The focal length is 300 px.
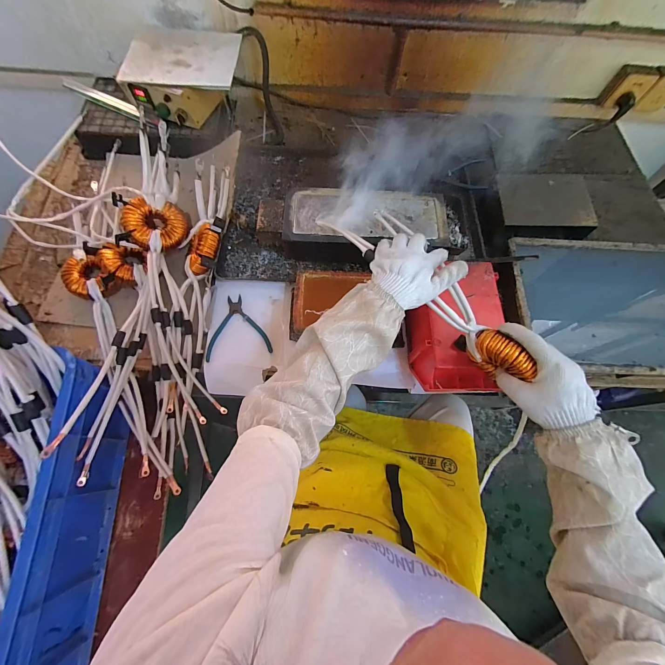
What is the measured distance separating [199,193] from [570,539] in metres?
0.85

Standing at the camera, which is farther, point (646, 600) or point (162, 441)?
point (162, 441)

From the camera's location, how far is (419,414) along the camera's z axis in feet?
2.32

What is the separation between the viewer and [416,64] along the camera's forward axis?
0.82 meters

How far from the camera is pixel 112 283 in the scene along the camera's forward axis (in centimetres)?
62.0

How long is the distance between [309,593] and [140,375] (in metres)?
0.53

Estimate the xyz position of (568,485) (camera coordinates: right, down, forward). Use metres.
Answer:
(0.272, 0.175, 0.350)

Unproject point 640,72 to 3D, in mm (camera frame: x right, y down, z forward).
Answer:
(823, -695, 815)

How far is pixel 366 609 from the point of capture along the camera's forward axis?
0.22m

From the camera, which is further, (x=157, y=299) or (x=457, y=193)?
(x=457, y=193)

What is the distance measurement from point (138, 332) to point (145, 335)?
0.047ft

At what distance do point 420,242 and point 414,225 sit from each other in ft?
0.69

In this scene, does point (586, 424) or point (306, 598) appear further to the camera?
point (586, 424)

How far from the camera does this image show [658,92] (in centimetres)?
84.0

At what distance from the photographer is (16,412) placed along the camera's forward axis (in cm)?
46.9

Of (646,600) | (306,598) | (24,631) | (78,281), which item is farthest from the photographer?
(78,281)

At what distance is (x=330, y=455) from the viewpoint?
1.868ft

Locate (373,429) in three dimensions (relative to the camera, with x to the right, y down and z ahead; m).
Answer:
(0.090, 0.214, 0.675)

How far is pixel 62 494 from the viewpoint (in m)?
0.47

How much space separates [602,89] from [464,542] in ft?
3.97

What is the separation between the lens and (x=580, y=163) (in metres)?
0.86

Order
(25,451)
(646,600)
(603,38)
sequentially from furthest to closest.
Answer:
(603,38) > (25,451) > (646,600)

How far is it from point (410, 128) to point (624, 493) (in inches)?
26.89
